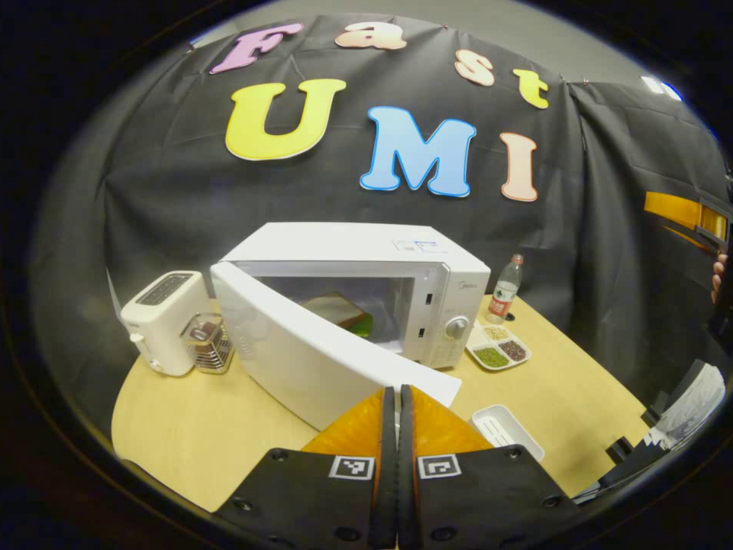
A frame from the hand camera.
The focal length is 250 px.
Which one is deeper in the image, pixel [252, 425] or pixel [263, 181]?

pixel [263, 181]

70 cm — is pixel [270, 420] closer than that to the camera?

yes

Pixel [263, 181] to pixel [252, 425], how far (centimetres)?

65.5 cm

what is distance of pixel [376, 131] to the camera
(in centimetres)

59.9 cm

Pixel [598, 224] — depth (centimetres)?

60.9 cm

